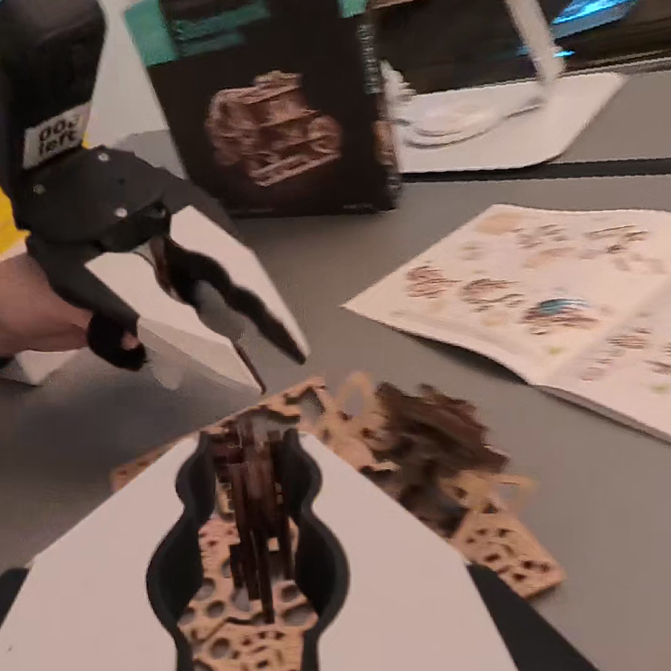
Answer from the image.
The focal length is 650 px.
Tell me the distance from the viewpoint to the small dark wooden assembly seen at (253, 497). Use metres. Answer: approx. 0.130 meters
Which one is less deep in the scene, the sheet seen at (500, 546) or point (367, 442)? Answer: the sheet seen at (500, 546)
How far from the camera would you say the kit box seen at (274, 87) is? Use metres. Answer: approx. 0.526 meters
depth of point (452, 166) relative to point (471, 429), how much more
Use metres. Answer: approx. 0.335 meters
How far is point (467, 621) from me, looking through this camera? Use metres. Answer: approx. 0.081 meters
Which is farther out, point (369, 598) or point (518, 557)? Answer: point (518, 557)
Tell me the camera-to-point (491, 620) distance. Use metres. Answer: approx. 0.082 meters
